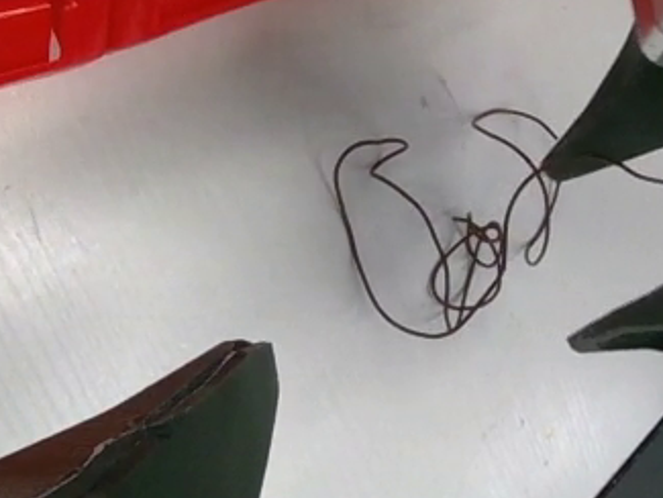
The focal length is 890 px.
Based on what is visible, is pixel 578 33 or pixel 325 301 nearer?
pixel 325 301

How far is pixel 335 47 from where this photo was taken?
0.370m

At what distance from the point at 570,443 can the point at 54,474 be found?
1.315 ft

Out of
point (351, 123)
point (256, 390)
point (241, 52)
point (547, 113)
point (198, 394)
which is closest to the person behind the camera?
point (198, 394)

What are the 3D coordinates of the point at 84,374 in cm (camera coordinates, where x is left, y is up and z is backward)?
(7.8, -4.1, -30.5)

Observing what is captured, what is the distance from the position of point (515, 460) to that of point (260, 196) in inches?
7.40

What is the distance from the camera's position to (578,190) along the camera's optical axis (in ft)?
1.521

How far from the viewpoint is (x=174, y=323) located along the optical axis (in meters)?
0.324

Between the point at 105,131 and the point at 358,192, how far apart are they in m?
0.107

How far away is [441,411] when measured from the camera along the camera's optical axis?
0.399m

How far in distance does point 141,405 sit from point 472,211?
0.315 m

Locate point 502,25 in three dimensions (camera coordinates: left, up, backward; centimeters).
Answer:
(-8.5, 11.0, -43.0)

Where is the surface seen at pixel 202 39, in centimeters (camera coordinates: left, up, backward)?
(4.5, 7.6, -33.5)

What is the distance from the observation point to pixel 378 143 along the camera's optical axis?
38.2 cm

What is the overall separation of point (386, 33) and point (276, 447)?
0.179m

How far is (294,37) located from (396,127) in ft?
0.198

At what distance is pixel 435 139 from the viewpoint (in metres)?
0.402

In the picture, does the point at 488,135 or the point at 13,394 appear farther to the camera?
the point at 488,135

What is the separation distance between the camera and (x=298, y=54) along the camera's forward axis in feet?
1.177

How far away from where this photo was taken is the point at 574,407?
0.457m

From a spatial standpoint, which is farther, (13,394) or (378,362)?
(378,362)

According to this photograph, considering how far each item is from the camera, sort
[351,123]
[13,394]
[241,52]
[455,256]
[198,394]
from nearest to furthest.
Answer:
1. [198,394]
2. [13,394]
3. [241,52]
4. [351,123]
5. [455,256]

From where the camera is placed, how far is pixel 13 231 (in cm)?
29.3
